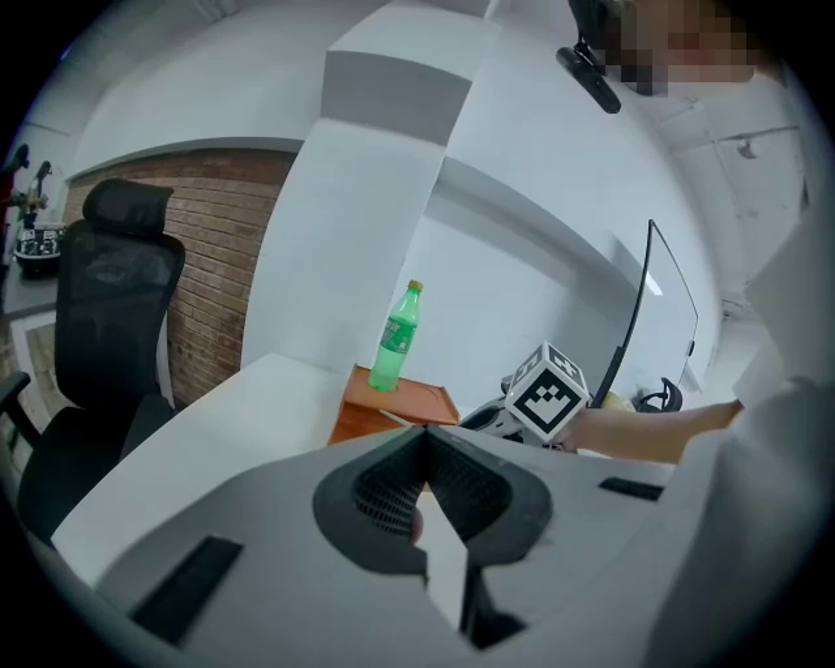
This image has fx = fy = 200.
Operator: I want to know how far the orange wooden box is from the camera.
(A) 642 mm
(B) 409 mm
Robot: (B)
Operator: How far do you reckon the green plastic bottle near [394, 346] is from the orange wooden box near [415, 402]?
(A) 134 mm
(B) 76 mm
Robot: (A)
